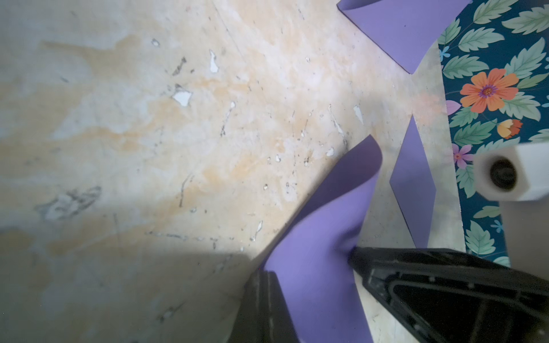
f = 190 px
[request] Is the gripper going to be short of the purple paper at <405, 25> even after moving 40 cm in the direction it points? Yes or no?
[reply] No
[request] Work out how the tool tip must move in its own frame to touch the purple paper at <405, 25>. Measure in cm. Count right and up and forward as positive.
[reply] [16.8, 13.2, 21.9]
